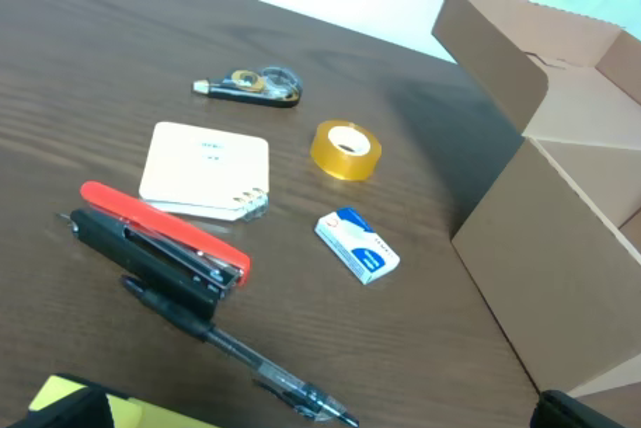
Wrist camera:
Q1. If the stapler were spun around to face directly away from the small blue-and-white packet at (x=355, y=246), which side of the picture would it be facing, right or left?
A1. left

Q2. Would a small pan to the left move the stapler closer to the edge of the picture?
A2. no

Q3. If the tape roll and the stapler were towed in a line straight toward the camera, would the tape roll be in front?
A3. no

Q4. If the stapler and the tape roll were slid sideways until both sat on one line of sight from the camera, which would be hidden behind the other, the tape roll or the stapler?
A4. the tape roll

